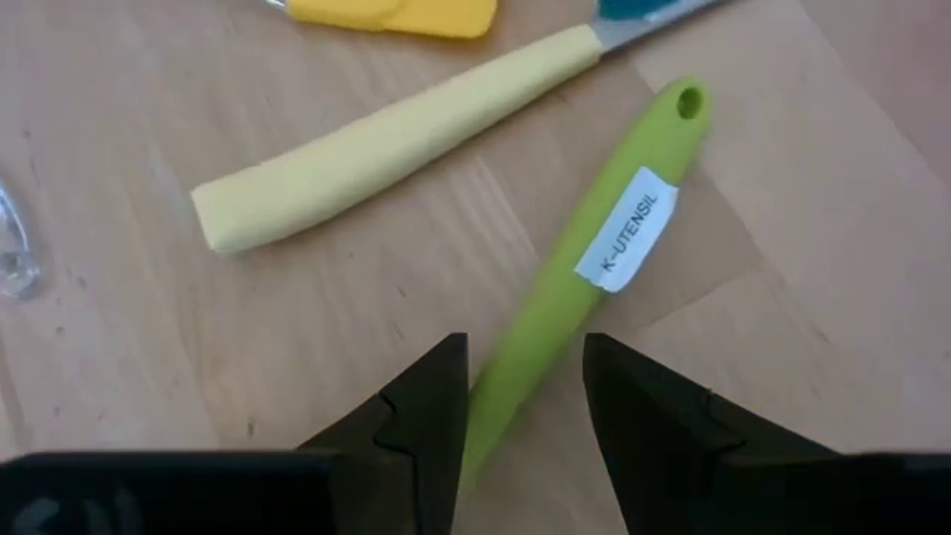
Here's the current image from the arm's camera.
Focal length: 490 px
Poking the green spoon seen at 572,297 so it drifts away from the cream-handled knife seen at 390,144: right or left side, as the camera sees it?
left

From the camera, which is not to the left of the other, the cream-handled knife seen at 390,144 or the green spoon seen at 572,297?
the green spoon

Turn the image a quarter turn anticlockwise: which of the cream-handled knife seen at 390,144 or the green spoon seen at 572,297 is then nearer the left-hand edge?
the cream-handled knife

